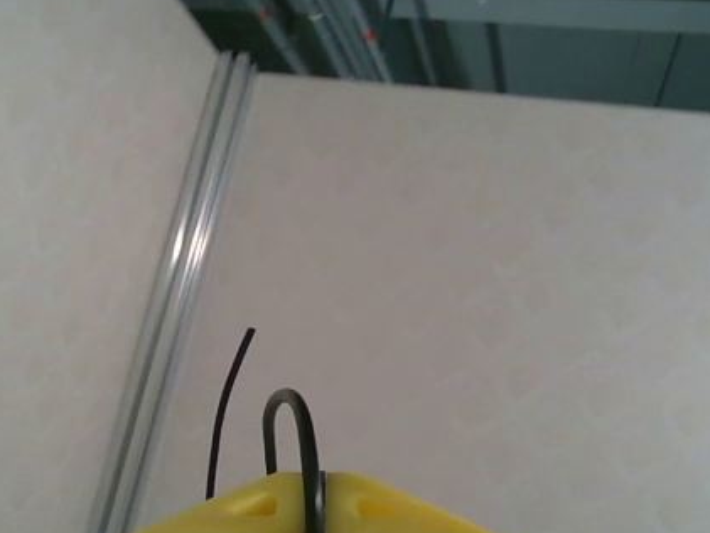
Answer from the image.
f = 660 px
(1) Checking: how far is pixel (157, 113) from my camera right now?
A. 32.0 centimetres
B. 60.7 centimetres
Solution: B
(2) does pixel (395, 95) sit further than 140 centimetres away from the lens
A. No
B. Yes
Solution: A
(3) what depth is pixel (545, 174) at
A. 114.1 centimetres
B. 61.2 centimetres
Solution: B
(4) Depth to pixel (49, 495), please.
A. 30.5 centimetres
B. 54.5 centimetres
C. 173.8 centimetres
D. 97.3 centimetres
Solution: B
